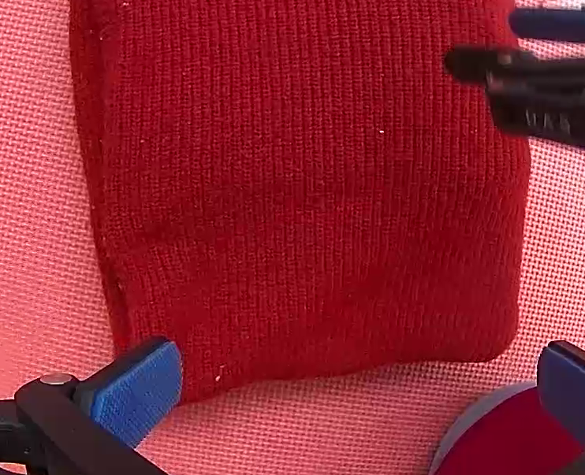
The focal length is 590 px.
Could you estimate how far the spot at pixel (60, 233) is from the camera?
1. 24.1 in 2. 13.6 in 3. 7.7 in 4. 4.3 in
2. 13.6 in
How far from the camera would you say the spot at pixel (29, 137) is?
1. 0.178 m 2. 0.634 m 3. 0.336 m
3. 0.336 m
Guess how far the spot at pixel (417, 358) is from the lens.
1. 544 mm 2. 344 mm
2. 344 mm
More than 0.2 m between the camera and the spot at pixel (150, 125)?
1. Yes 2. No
1. Yes
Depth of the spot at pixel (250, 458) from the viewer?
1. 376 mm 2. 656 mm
1. 376 mm
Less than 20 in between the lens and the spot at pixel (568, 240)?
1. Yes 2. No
1. Yes
